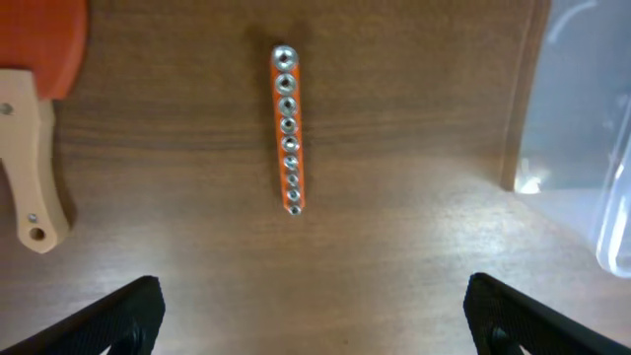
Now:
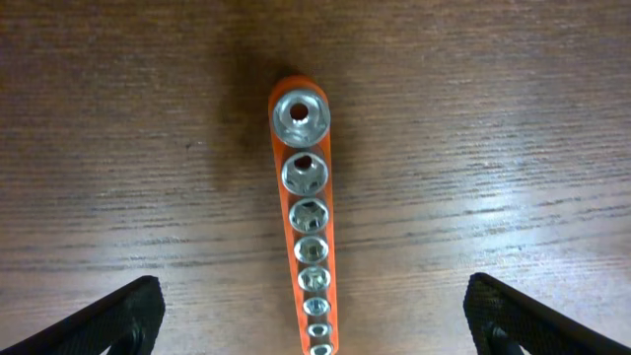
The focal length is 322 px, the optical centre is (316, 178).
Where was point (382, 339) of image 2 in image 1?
[331, 210]
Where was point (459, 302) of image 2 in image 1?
[375, 184]
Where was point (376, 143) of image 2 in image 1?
[322, 82]
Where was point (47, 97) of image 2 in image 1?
[167, 50]
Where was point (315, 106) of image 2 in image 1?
[292, 53]
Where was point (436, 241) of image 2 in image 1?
[357, 141]
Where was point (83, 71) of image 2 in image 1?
[186, 39]
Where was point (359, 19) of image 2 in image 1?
[312, 21]
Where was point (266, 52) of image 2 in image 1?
[270, 34]
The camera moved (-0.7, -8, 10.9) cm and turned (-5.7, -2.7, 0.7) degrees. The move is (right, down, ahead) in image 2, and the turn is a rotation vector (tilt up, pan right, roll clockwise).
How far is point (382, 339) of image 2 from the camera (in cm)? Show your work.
Match in image 1: (331, 210)
Lens distortion: small
Corrected for the turn = (331, 210) rotated by (5.7, 2.7, -0.7) degrees = (346, 178)
Disparity in y = 178 - 339 = -161 px
Pixels from centre = 178 - 178 = 0 px
Depth = (focal length * move down - pixels from centre * move ahead) / disparity = (322 * (-8) - 0 * 10.9) / (-161) = (-2576 - 0) / (-161) = -2576 / (-161) = 16.0 cm
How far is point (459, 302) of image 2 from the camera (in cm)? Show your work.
Match in image 1: (375, 184)
Lens distortion: small
Corrected for the turn = (375, 184) rotated by (5.7, 2.7, -0.7) degrees = (391, 151)
Disparity in y = 151 - 302 = -151 px
Pixels from centre = 151 - 178 = -27 px
Depth = (focal length * move down - pixels from centre * move ahead) / disparity = (322 * (-8) - (-27) * 10.9) / (-151) = (-2576 - (-294.3)) / (-151) = -2281.7 / (-151) = 15.1 cm
